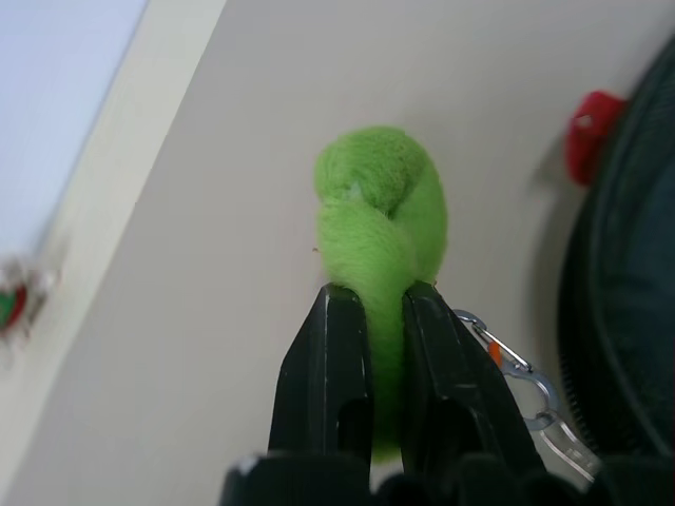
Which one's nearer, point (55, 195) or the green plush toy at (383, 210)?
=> the green plush toy at (383, 210)
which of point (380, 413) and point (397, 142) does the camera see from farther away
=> point (397, 142)
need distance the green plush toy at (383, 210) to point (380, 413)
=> 4.5 cm
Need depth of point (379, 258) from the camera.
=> 8.3 cm
